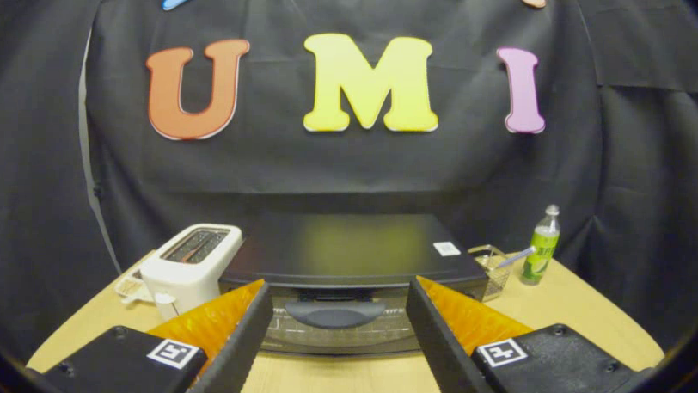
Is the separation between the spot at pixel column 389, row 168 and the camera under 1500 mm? Yes
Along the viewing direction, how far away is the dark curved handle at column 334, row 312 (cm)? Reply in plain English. The dark curved handle at column 334, row 312 lies at roughly 27.1 cm from the camera.
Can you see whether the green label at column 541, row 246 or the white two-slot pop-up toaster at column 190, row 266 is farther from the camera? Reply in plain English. Comparing the green label at column 541, row 246 with the white two-slot pop-up toaster at column 190, row 266, the object at greater depth is the green label.
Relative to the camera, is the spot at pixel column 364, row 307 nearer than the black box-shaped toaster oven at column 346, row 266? Yes
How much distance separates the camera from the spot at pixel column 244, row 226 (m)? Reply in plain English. The camera sees the spot at pixel column 244, row 226 at a depth of 0.664 m.
